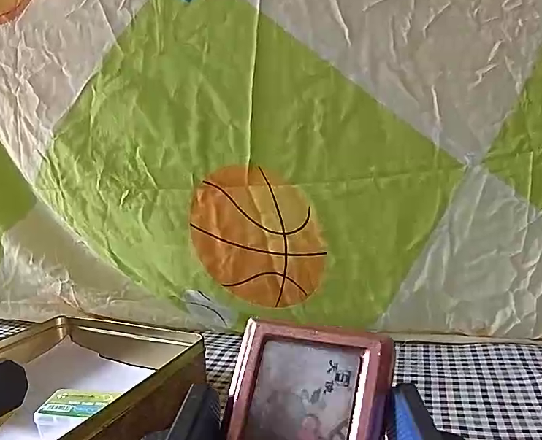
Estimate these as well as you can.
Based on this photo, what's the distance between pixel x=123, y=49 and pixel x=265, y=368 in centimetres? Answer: 49.6cm
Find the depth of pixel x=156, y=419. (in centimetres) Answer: Pixel x=156, y=419 sits about 30.9cm away.
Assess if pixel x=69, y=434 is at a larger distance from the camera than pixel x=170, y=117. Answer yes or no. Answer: no
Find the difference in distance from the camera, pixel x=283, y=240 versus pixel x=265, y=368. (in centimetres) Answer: Around 37.5cm, I think.
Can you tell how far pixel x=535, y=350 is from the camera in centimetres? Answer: That's 43.0cm.
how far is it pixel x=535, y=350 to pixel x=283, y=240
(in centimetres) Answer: About 31.5cm.
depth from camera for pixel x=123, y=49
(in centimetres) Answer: 50.2cm or so.
